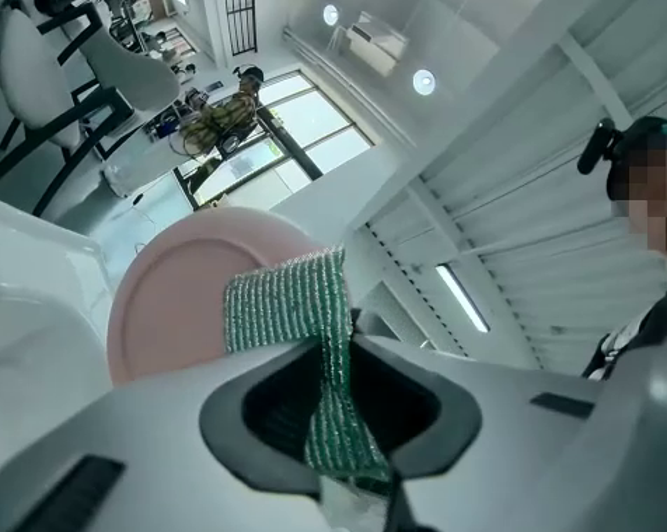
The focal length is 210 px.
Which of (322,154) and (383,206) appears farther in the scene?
(322,154)

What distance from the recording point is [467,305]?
7.973ft

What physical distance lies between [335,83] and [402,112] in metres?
1.88

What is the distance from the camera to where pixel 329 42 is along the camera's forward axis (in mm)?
3558

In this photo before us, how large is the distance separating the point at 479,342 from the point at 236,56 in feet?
28.38

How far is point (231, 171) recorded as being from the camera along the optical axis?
3.85 metres

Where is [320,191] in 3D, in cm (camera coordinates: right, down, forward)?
(-26.1, -144.4, 388.5)

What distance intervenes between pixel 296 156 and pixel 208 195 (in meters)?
2.02

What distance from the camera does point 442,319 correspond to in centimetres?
409.7

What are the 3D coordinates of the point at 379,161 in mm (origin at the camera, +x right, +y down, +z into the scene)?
(1003, -2259, 4168)

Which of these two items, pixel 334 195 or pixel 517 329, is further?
pixel 334 195

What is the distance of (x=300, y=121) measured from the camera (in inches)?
166.00

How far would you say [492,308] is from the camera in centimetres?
226.9

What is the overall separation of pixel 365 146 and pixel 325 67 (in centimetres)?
234.9

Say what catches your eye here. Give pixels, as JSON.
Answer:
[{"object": "green woven scrubber", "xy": [294, 297]}]

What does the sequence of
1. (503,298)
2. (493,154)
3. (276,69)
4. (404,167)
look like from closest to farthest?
(493,154)
(404,167)
(503,298)
(276,69)

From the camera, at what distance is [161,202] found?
319.9cm

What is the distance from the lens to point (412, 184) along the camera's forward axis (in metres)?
2.13
